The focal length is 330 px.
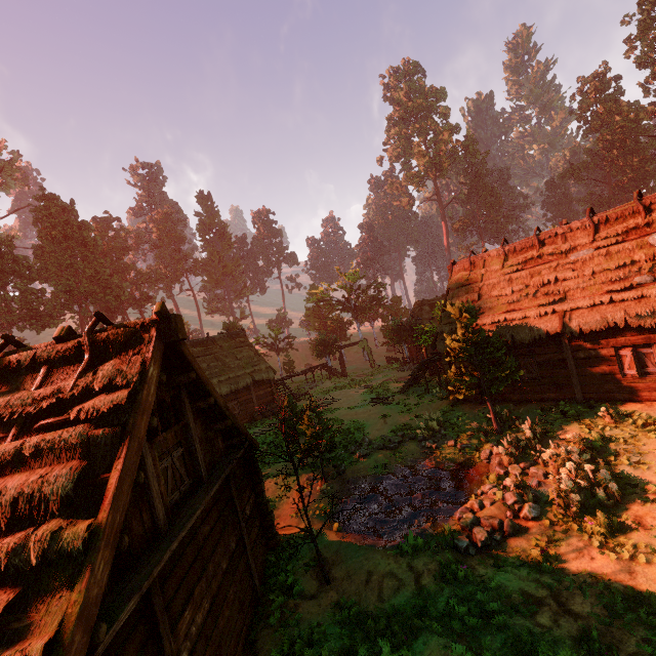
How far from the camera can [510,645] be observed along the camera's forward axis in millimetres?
6051

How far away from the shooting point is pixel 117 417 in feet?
18.1

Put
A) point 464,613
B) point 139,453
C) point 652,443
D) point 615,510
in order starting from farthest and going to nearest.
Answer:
point 652,443, point 615,510, point 464,613, point 139,453

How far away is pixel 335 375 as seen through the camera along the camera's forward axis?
125 feet

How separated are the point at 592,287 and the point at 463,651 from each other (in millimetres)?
13914

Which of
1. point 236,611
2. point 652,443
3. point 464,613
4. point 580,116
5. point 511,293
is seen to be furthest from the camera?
point 580,116

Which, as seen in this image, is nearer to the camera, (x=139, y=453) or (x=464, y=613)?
(x=139, y=453)

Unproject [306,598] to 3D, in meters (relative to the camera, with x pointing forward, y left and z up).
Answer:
(8.90, 0.57, -7.33)

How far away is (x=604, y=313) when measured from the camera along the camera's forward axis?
42.1ft

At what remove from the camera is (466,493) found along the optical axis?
12.2 metres

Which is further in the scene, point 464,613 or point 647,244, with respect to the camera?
point 647,244

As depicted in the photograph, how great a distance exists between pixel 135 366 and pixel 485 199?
72.0 meters

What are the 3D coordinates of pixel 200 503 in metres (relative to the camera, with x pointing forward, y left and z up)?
(6.98, 2.71, -3.74)

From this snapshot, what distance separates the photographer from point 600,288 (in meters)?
13.6

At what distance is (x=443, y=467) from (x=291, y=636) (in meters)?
9.13

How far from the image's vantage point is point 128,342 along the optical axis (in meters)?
6.70

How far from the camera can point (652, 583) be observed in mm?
6547

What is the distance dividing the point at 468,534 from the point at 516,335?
9326 mm

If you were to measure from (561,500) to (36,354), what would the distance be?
13.6m

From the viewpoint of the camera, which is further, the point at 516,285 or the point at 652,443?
the point at 516,285

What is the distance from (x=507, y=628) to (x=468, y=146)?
73.8m

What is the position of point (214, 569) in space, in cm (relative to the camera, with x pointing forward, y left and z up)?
(706, 244, -520)

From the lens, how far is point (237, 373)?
27016mm
